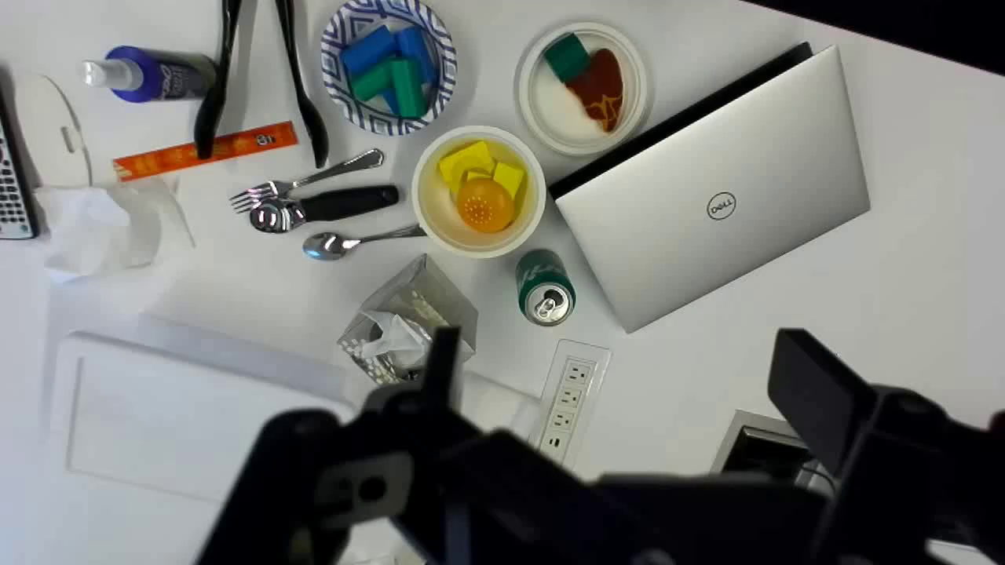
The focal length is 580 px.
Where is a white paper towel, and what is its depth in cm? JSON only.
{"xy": [106, 227], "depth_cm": 70.1}
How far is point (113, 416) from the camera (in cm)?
66.8
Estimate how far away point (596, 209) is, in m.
0.671
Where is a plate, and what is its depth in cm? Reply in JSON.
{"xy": [542, 118], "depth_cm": 68.6}
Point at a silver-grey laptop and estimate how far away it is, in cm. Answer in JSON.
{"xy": [718, 196], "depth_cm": 68.2}
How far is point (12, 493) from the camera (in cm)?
84.6
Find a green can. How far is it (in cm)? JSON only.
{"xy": [544, 287], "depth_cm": 63.2}
